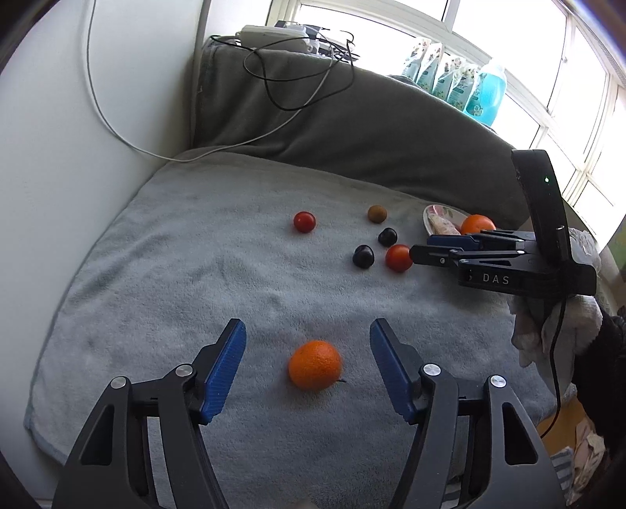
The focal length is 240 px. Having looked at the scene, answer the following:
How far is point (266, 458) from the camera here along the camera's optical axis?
11.4 centimetres

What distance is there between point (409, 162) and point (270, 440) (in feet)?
1.52

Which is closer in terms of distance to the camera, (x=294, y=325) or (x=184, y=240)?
(x=294, y=325)

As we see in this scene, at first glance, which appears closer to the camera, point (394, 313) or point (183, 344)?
point (183, 344)

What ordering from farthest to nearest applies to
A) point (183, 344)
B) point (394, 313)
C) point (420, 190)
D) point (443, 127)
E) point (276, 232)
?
point (420, 190) > point (443, 127) > point (276, 232) > point (394, 313) > point (183, 344)

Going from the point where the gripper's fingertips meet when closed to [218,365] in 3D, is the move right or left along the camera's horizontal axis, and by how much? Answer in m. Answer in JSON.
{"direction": "left", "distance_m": 0.032}

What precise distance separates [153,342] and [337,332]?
151 millimetres

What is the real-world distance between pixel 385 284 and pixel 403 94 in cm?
32.0

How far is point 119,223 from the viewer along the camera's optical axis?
217 mm

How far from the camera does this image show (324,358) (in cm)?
14.8

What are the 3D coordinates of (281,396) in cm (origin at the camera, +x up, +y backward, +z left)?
(-9.5, -14.9, 1.9)

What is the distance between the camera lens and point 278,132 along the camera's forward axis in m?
0.38

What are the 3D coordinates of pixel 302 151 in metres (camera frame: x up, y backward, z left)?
(0.194, -0.402, 0.011)

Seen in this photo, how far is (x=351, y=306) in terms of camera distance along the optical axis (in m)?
0.22

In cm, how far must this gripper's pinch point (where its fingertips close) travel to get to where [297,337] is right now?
6.1

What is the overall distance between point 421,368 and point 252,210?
255mm

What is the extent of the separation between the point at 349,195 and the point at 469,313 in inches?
9.35

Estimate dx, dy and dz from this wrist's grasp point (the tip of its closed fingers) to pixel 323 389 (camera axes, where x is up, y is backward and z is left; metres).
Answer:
(-0.052, -0.015, -0.011)

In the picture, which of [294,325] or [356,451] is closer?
[356,451]

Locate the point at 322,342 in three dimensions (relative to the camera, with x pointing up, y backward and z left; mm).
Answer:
(-57, -160, -10)

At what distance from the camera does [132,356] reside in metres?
0.14

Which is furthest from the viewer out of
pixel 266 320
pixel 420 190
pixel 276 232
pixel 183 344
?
pixel 420 190

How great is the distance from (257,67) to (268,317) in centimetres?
36.8

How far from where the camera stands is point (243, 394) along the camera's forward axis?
0.14 meters

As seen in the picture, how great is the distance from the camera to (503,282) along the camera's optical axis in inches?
4.96

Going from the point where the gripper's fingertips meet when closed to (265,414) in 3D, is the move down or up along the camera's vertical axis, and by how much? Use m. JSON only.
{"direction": "down", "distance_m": 0.069}

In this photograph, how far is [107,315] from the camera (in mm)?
148
